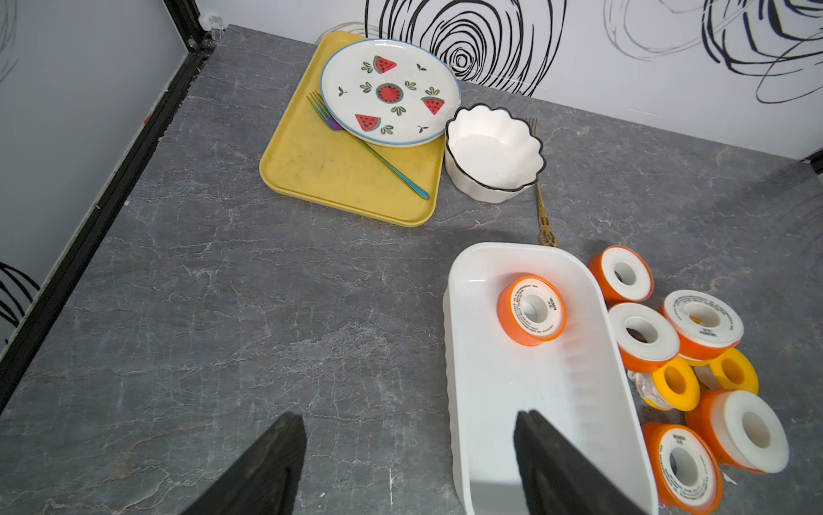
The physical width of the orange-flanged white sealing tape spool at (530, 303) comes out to 3.1 inches.
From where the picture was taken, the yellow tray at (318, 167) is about 14.8 inches away.
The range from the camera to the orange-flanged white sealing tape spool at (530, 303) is 13.2 inches.
